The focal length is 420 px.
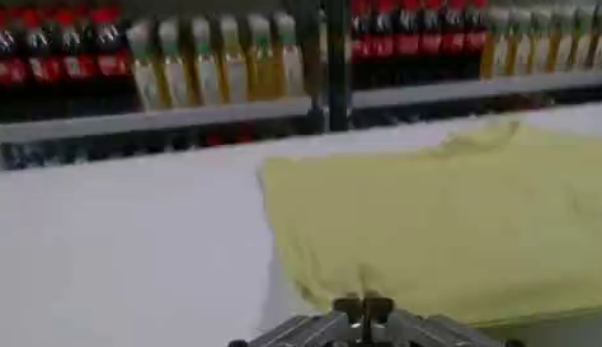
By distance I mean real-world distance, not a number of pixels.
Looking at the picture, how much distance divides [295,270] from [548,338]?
18.4 cm

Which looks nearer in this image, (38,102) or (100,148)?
(38,102)

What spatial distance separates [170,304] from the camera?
0.323m

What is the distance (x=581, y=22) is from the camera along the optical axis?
1.252 meters

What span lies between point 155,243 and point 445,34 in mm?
1064

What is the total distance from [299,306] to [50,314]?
18.6 centimetres

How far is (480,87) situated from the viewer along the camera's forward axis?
122.9 centimetres

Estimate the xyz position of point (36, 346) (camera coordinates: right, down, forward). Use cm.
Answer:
(-17.9, 11.8, 29.2)

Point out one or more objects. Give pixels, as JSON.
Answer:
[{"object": "T-shirt", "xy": [502, 217]}]

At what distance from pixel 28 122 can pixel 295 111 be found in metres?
0.627

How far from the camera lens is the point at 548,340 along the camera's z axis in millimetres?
257

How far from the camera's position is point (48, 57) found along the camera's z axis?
1.031 m

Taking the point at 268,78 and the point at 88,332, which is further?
the point at 268,78

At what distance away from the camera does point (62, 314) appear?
320mm

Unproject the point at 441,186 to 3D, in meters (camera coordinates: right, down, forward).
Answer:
(0.161, 0.015, 0.467)

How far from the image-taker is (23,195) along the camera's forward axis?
0.523m

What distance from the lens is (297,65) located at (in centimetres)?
114.2

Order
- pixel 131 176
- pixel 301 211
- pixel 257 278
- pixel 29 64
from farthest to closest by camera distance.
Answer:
1. pixel 29 64
2. pixel 131 176
3. pixel 301 211
4. pixel 257 278
